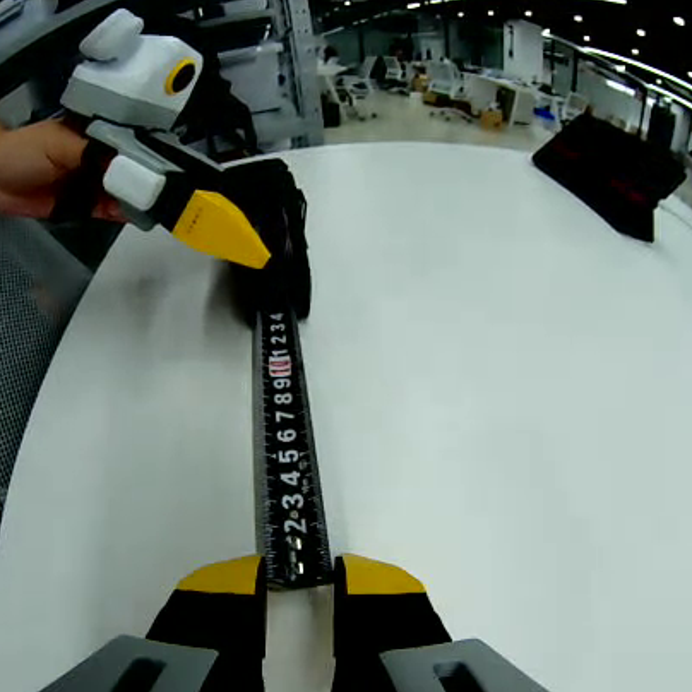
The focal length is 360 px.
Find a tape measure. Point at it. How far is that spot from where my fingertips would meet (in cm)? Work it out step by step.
Where the fingertips would meet: pixel (312, 542), depth ≈ 12.5 cm
Tape measure: pixel (293, 547), depth ≈ 11.6 cm
Ahead = object depth - fingertip depth = 11.6 - 12.5 = -0.9 cm
Right of the fingertips ≈ -0.7 cm
Down from the fingertips ≈ -0.3 cm
Straight-line distance = √(ahead² + right² + down²) = √((-0.9)² + (-0.7)² + (-0.3)²) = 1.2 cm
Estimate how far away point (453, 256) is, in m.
0.248
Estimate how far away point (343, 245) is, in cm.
26.8
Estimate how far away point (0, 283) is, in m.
0.217
